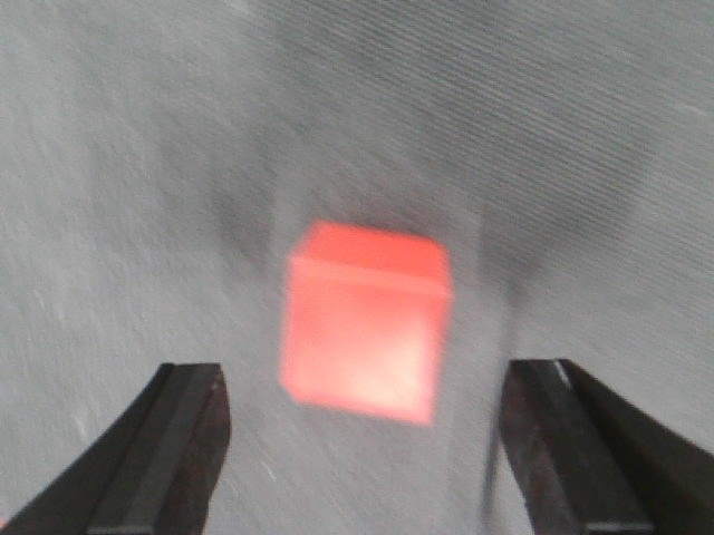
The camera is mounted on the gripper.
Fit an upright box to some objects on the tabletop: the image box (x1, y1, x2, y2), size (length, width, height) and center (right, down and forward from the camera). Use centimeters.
- red cube: [280, 222, 452, 425]; [5.4, 3.6, 3.2]; [0.3, 2.0, 14.2] cm

